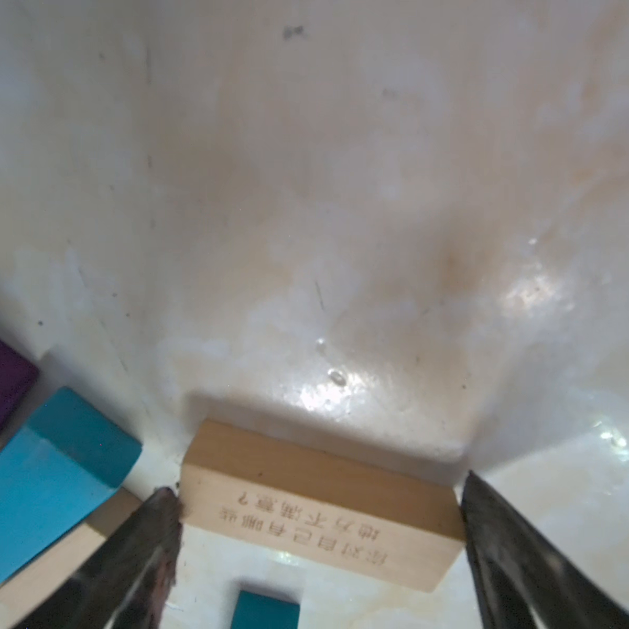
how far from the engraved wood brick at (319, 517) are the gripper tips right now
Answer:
0.5 cm.
